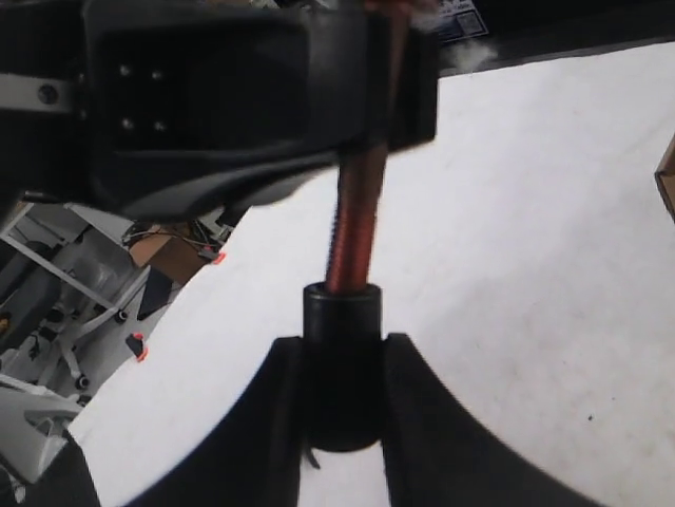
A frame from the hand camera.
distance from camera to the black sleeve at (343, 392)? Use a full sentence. The distance between the lens and the black sleeve at (343, 392) is 10.5cm.
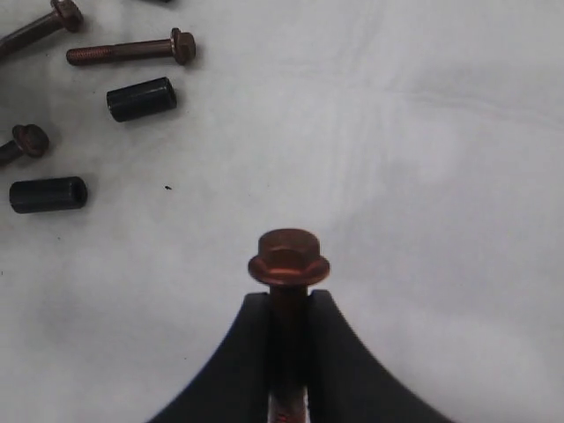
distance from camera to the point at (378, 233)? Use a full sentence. The distance between the lens and the point at (378, 233) is 23.7cm.
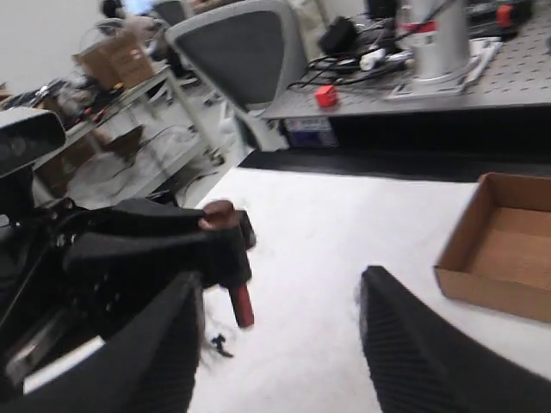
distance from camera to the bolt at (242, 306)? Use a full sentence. The distance between the lens and the bolt at (242, 306) is 18.4cm.
